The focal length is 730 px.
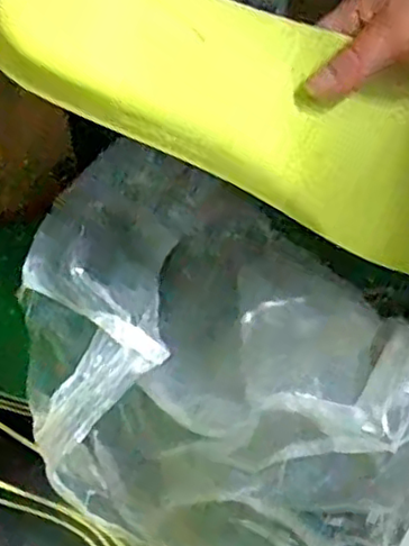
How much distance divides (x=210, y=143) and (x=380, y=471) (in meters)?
0.174

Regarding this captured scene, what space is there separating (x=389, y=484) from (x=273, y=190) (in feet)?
0.507

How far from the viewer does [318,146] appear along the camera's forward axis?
36.6cm

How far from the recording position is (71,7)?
32.8cm

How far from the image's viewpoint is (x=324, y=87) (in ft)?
1.171

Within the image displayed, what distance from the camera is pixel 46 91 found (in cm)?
34.7

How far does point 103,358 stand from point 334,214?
0.137 m

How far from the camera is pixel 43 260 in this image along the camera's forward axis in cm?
44.2

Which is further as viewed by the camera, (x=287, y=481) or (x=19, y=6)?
(x=19, y=6)

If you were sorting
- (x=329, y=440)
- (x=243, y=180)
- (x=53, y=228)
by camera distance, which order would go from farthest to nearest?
1. (x=53, y=228)
2. (x=243, y=180)
3. (x=329, y=440)

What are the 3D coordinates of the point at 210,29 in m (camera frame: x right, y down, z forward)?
(0.003, -0.116, 0.347)

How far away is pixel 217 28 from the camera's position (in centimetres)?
34.8

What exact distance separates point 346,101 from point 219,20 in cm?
7.5

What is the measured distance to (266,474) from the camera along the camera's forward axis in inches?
11.41

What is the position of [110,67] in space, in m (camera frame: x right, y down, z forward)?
(-0.044, -0.095, 0.340)

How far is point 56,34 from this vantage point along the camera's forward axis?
1.090 ft

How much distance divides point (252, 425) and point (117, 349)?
84 millimetres

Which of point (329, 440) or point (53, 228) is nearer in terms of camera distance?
point (329, 440)

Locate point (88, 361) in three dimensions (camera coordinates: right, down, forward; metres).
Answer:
(-0.056, 0.043, 0.355)

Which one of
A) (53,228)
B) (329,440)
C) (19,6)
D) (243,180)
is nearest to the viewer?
(329,440)

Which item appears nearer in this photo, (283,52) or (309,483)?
(309,483)

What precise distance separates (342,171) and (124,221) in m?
0.172

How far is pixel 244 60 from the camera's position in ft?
1.151
